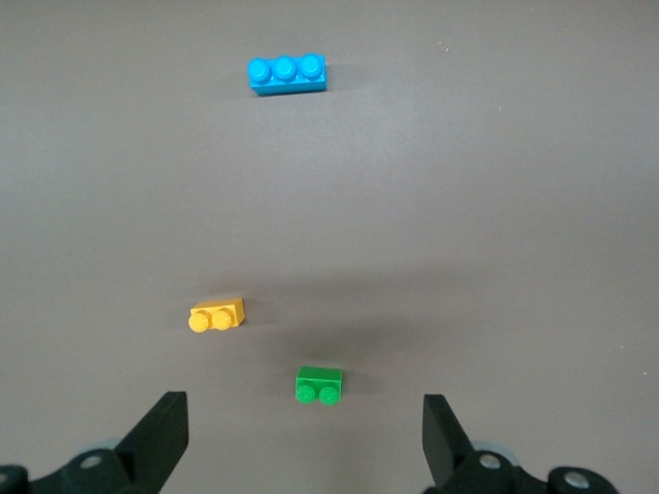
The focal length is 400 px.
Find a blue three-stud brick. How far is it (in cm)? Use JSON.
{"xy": [284, 74], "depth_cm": 47.7}
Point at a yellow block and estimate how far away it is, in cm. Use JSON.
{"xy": [211, 314], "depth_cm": 53.1}
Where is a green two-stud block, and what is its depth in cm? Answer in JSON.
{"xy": [316, 383], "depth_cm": 54.5}
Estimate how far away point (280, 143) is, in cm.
53.5
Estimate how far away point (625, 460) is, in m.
0.59
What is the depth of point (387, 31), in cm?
51.0
